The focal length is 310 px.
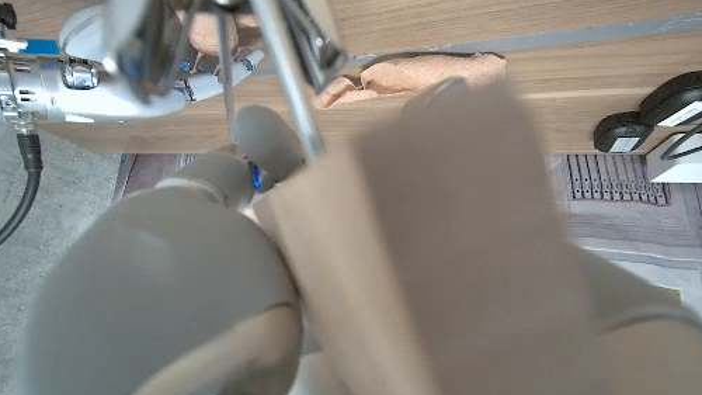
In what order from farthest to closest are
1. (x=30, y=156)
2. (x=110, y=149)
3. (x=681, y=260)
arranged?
(x=110, y=149)
(x=681, y=260)
(x=30, y=156)

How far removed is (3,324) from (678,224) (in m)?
1.41

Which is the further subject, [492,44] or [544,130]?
[544,130]

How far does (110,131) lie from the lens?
0.76 metres

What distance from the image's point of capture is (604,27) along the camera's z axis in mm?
320

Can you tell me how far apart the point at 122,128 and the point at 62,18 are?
362 millimetres

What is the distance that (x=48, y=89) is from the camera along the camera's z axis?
251 mm

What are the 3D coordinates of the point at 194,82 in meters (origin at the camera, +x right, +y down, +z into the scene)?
(-0.161, -0.108, 0.325)

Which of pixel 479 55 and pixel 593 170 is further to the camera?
pixel 593 170

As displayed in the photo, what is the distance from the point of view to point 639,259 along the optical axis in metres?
0.49

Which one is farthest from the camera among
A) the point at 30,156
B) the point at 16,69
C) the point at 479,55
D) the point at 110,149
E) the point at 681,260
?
the point at 110,149

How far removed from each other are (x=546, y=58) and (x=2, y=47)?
505 mm

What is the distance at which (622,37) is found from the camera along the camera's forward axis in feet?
1.07

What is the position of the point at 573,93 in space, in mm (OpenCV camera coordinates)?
(287, -123, 414)

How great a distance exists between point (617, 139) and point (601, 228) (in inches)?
5.49

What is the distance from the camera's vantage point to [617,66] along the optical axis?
1.191 feet

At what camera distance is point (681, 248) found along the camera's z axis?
18.98 inches

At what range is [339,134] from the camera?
1.990 ft

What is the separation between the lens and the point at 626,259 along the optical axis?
49.3 cm

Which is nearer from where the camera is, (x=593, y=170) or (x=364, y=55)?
(x=364, y=55)

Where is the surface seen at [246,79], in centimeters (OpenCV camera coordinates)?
(-16.0, -16.5, 48.3)

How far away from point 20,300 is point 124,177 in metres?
0.36

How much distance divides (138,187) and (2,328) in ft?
1.41
